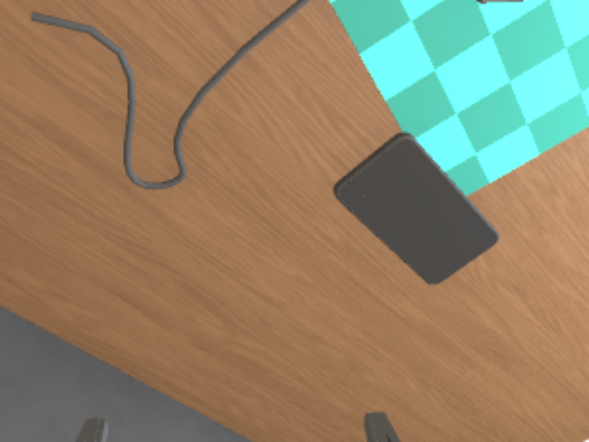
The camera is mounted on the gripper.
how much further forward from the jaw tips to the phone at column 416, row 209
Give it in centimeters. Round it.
31 cm
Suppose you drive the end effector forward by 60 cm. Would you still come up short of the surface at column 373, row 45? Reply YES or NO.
NO
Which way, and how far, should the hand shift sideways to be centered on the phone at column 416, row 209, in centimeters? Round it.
14 cm to the right
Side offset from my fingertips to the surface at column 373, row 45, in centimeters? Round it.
9 cm to the right
